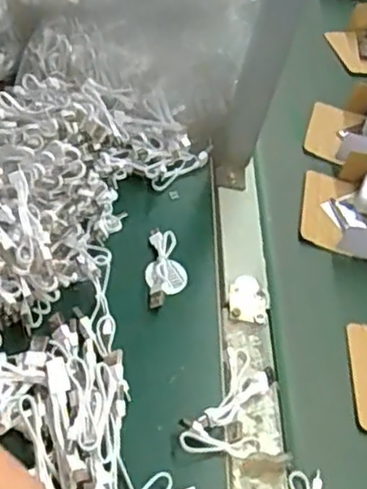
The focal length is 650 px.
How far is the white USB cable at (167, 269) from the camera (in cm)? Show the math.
Opposite edges: (151, 231), (163, 304)
Actual size ≈ 6.2 cm
Apparent size = √((163 - 151)² + (304 - 231)²) = 74 px
Distance from the camera = focal length × actual size / apparent size = 650 × 6.2 / 74 = 54.5 cm
